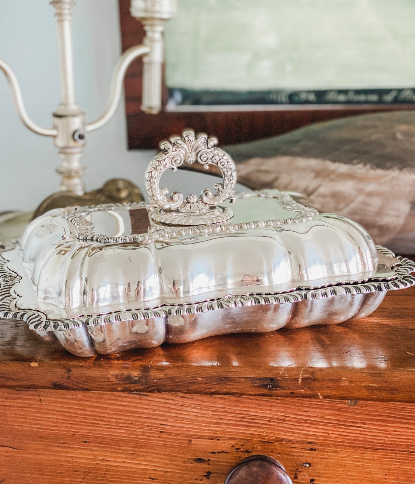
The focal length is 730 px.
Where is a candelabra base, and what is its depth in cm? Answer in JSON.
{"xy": [93, 196], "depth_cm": 71.3}
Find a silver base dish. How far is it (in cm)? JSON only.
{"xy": [211, 324], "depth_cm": 49.6}
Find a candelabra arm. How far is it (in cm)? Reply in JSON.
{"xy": [117, 85], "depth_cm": 72.2}
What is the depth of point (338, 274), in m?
0.50
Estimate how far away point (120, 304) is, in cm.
46.8
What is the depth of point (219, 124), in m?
0.83
